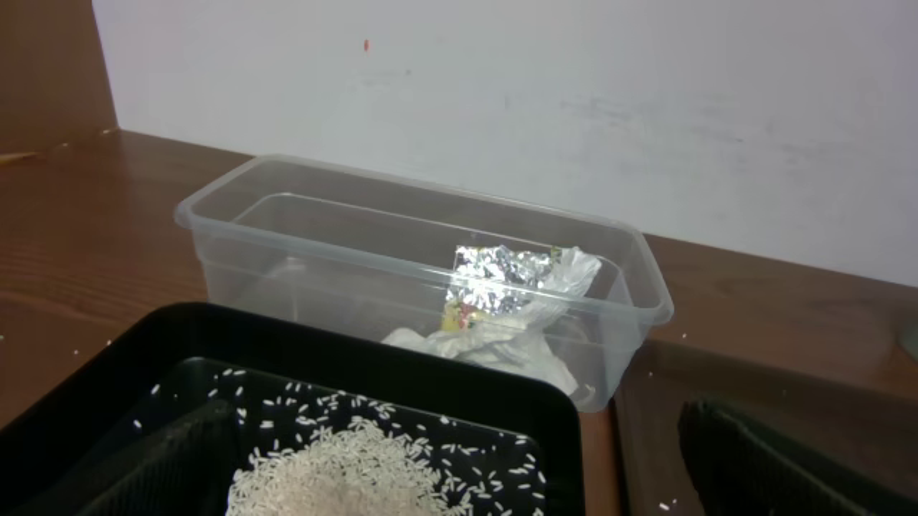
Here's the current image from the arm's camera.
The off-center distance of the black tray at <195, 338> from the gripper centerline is 17.9 centimetres left.
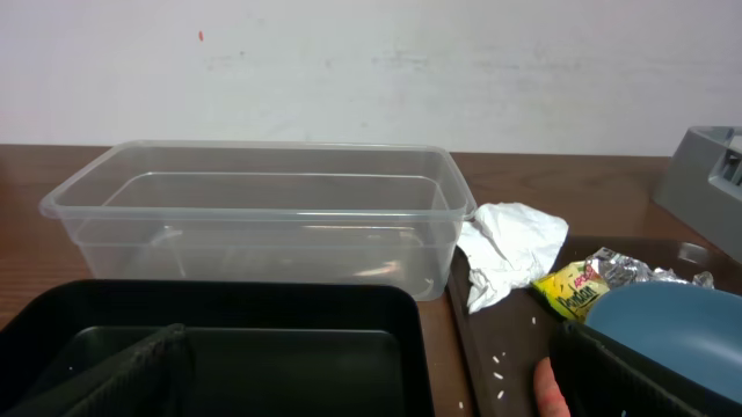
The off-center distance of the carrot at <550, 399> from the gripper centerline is 11.2 centimetres right.
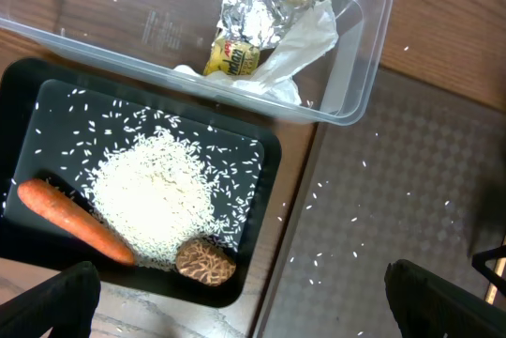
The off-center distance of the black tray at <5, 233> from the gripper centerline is 25.1 centimetres left.
